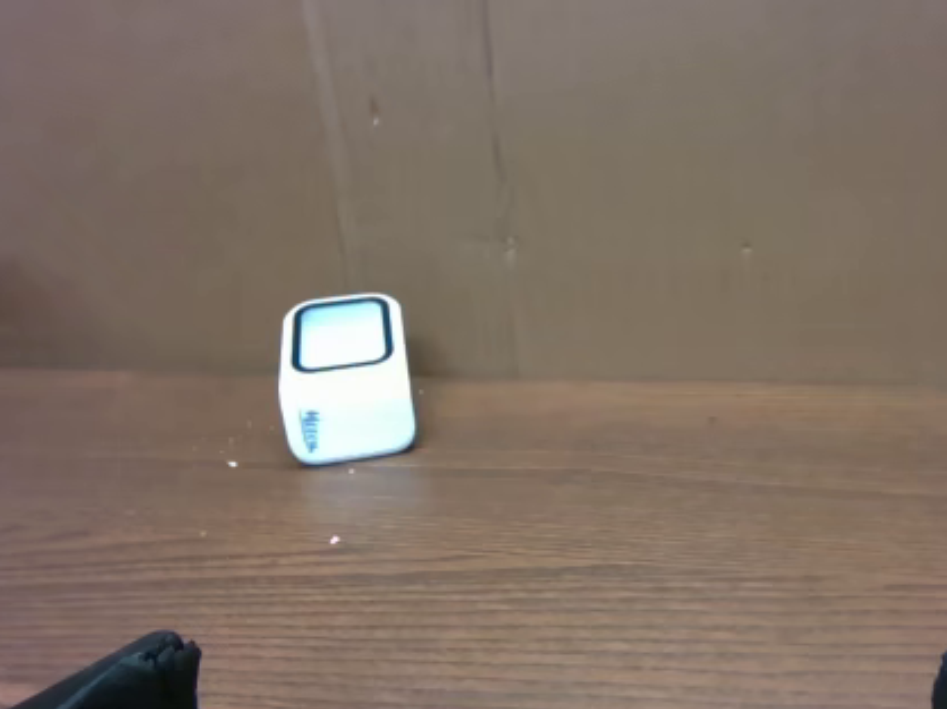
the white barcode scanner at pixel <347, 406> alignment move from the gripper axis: Left by 16.8 centimeters, down by 14.2 centimeters.
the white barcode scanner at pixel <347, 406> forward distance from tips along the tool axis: 39.1 centimeters.
